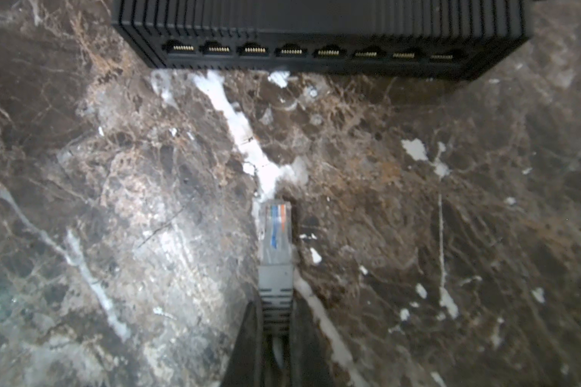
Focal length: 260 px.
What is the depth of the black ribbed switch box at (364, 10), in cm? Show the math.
True span ~ 13.7 cm
Opposite edges: (112, 10), (528, 10)
Apparent span = 528 - 112 = 416 px
Distance = focal length * true span / apparent span = 260 * 13.7 / 416 = 8.6 cm
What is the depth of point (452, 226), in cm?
10.1
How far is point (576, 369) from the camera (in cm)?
9.3
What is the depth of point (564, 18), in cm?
11.1
